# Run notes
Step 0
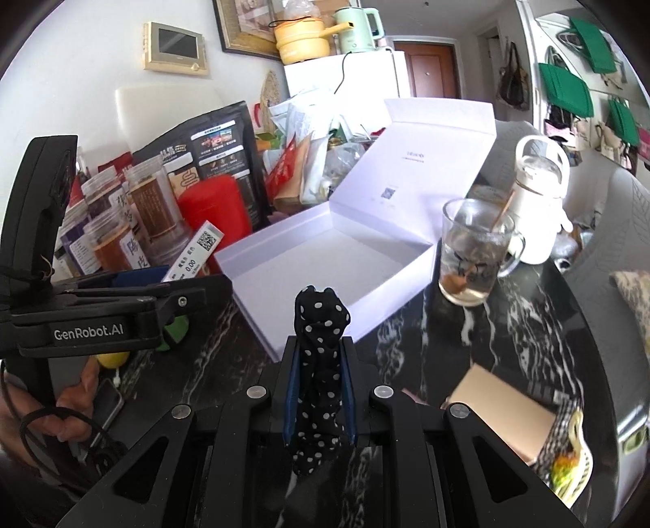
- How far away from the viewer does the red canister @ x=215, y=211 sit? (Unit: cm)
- 33.2 cm.
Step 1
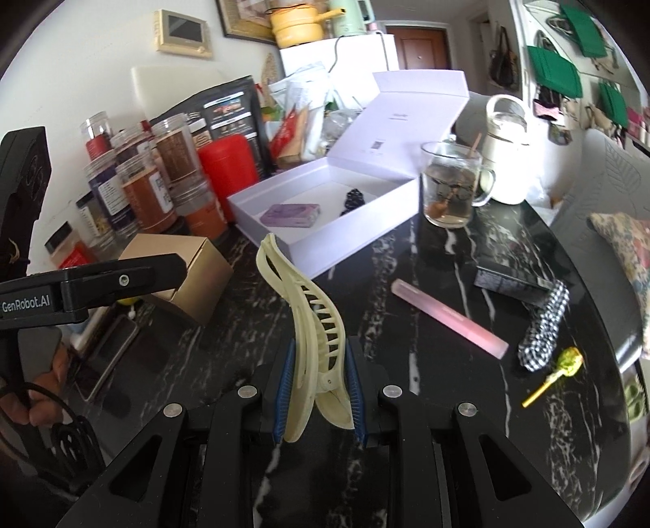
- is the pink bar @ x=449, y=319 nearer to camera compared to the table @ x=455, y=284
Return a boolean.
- True
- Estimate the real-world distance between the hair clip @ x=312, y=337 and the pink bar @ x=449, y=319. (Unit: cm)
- 15.8 cm.
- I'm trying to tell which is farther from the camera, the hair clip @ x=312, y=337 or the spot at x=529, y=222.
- The spot at x=529, y=222.
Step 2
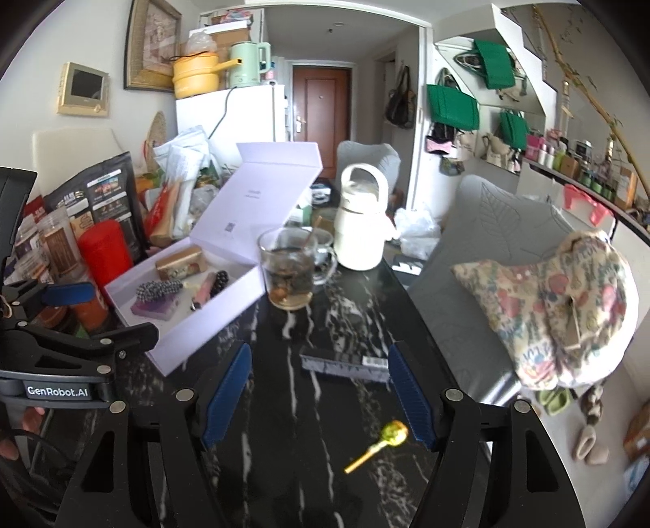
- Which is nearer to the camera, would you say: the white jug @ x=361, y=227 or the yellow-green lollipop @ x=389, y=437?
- The yellow-green lollipop.
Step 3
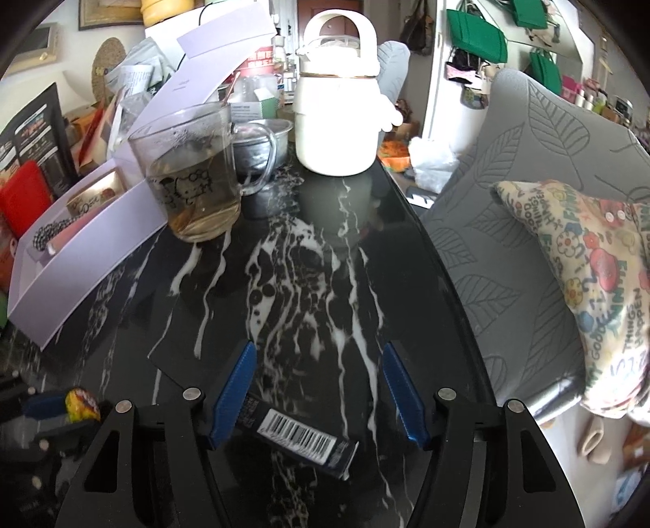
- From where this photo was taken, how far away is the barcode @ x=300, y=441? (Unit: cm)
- 11.1 cm.
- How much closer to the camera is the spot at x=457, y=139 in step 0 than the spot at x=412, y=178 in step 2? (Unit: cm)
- 158.1 cm.
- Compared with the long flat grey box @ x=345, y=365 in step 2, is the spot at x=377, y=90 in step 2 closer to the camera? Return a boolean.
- False
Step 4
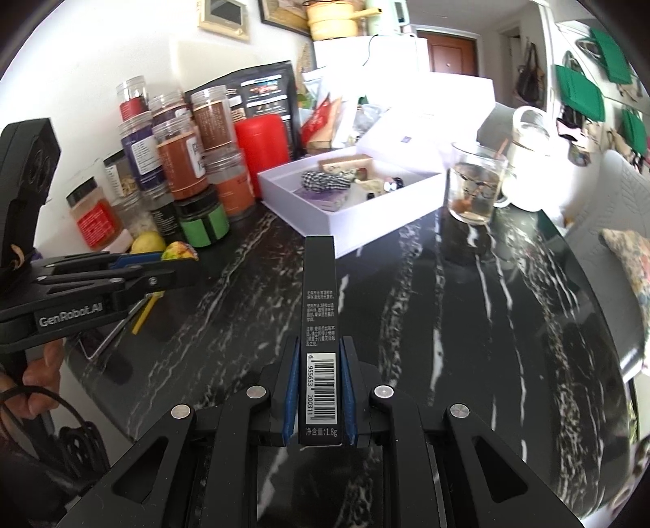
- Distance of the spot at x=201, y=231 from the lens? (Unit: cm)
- 32.9 cm.
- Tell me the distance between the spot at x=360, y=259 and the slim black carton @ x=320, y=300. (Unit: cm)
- 17.2 cm.
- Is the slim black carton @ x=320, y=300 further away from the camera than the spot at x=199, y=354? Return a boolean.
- False
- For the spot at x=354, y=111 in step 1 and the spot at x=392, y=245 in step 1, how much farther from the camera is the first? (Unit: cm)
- 14.7 cm.
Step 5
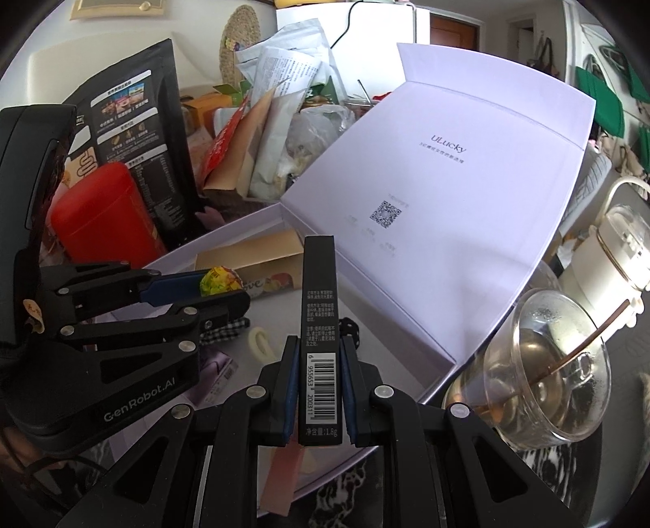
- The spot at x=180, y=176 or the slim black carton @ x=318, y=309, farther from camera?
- The spot at x=180, y=176.
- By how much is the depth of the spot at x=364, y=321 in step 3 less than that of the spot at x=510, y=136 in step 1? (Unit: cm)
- 10.9 cm.
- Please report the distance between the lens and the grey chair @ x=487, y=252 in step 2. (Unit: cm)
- 43.7 cm.
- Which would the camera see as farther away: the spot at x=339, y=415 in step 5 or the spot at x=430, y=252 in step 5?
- The spot at x=430, y=252 in step 5.
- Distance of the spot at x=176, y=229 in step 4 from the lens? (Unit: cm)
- 35.1 cm.
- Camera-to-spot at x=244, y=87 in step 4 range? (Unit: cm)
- 39.9 cm.
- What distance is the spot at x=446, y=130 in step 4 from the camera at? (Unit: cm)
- 34.7 cm.
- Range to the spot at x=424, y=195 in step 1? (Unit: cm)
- 32.3 cm.
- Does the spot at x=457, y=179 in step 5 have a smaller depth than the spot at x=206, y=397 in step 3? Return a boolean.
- False
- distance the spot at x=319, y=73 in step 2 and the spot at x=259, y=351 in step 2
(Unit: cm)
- 416.0 cm.
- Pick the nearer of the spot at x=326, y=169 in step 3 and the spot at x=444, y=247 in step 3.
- The spot at x=326, y=169 in step 3.
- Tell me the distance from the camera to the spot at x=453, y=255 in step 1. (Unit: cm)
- 28.2 cm.
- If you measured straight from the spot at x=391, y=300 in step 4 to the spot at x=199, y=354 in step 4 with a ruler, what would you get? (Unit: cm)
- 19.5 cm.
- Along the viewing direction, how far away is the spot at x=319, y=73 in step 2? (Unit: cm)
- 292.5 cm.
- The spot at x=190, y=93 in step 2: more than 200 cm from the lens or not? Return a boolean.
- False
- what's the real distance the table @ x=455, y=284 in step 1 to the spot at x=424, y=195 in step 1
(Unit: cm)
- 14.7 cm.
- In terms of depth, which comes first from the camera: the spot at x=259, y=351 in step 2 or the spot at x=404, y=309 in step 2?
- The spot at x=259, y=351 in step 2.
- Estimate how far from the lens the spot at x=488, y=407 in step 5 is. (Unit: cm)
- 9.4 cm.
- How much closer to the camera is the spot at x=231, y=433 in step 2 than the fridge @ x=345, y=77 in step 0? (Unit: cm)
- 54.3 cm.
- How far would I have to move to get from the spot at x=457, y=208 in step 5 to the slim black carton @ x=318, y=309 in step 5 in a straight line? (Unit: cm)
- 12.1 cm.
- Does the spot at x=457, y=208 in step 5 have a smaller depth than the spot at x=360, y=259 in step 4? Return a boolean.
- True
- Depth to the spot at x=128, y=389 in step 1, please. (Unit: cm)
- 20.9 cm.
